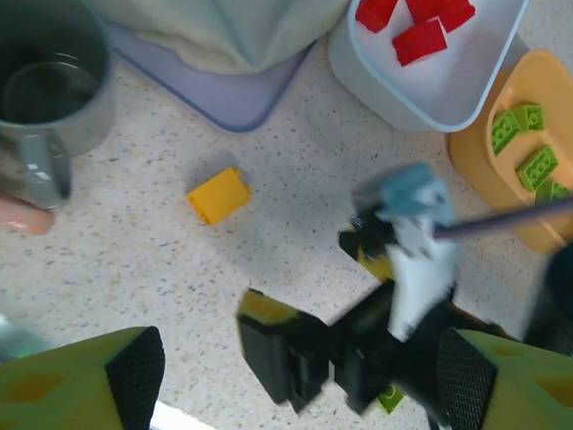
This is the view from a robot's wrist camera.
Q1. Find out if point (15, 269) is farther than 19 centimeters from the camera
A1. yes

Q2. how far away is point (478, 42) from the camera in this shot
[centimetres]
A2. approximately 43 centimeters

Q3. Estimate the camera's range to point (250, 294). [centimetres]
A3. approximately 25 centimeters

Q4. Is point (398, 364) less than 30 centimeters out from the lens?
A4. yes

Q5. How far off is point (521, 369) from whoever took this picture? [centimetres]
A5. approximately 7 centimeters

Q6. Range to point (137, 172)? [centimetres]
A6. approximately 31 centimeters

